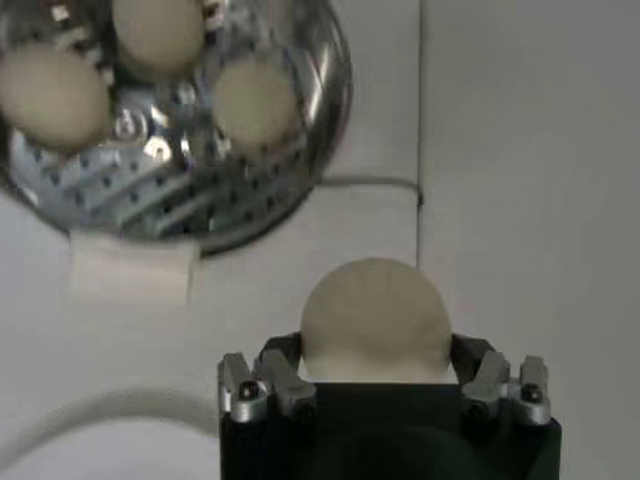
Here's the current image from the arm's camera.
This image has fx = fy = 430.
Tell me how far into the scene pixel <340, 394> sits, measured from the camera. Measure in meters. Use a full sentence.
The range from the camera to pixel <340, 394> is 0.162 m.

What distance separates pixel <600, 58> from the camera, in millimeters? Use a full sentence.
Along the camera's viewing axis, pixel <600, 58> is 713 mm out.

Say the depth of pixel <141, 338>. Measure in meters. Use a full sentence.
Looking through the camera, pixel <141, 338> is about 0.475 m away.

